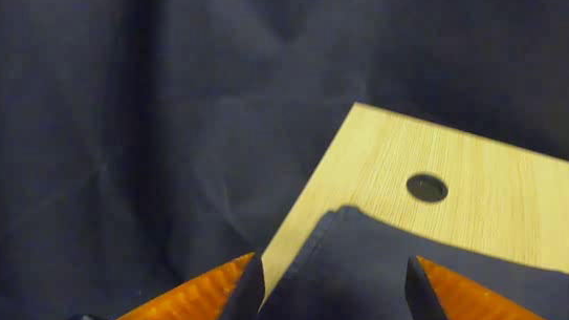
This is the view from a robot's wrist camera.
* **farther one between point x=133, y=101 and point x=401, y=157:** Point x=133, y=101
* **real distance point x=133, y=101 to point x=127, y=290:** 0.47 meters
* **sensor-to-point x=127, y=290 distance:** 0.64 meters
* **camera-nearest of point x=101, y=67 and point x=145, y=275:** Point x=101, y=67
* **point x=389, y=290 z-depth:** 0.23 meters
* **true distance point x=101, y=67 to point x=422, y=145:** 0.44 meters
